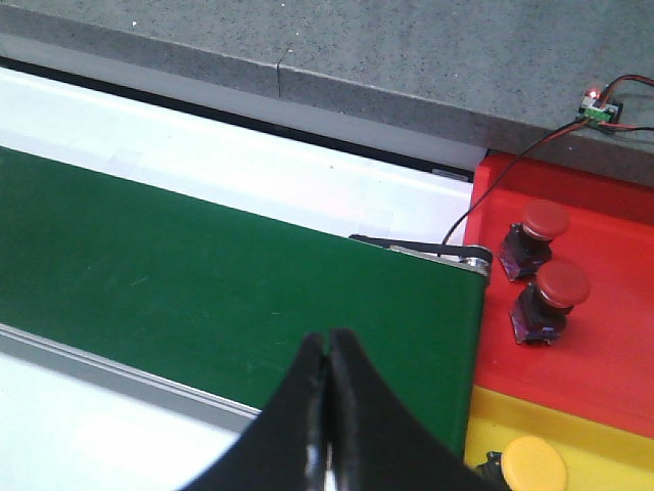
To get to the red button at pixel (546, 219), does the yellow button at pixel (532, 465) need to travel up or down in the frame?
Answer: up
Which way do we move the yellow button at pixel (532, 465) to line it up with the gripper, right or left in the photo?
Answer: left
Will the fingertips stop short of the yellow tray at pixel (607, 459) if the gripper is pushed forward 30 centimetres?
Answer: no
Toward the red tray at pixel (596, 375), how far does the red button at pixel (546, 219) need to go in each camera direction: left/right, up/down, forward/back? Measure in centimetres.
Answer: right 3.8 centimetres, down 12.5 centimetres, back 0.3 centimetres
gripper moves left: farther from the yellow tray at pixel (607, 459)?
Answer: yes
Does the red tray at pixel (596, 375) need to move down or up in the image so that it reaches the yellow tray at pixel (607, 459)?
Answer: down
